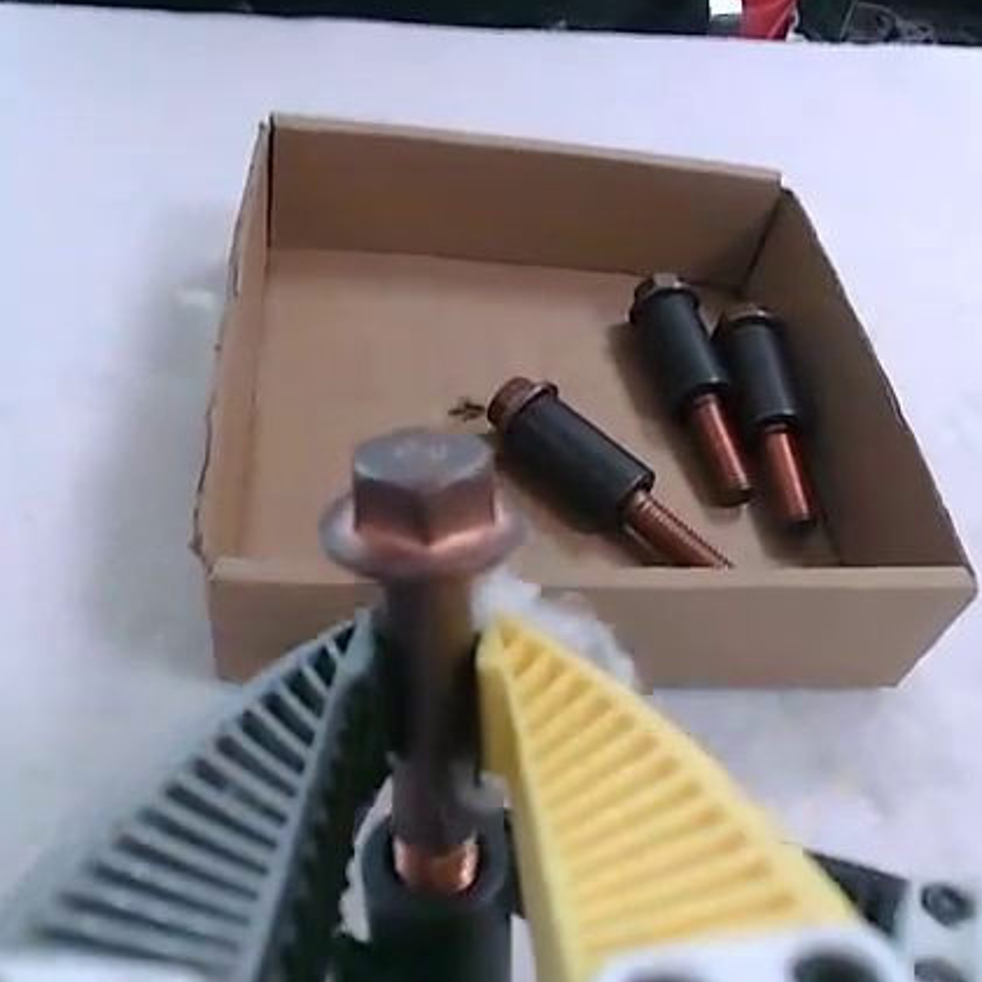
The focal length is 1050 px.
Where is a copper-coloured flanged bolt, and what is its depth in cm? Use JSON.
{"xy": [546, 439], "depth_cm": 27.5}
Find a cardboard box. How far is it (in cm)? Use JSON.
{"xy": [416, 269], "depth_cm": 33.7}
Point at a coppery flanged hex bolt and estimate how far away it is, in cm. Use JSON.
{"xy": [423, 525], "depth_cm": 10.8}
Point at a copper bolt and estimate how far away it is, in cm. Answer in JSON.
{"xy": [780, 446], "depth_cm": 29.1}
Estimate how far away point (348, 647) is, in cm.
12.2
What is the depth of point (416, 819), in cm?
12.5
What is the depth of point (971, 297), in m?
0.372
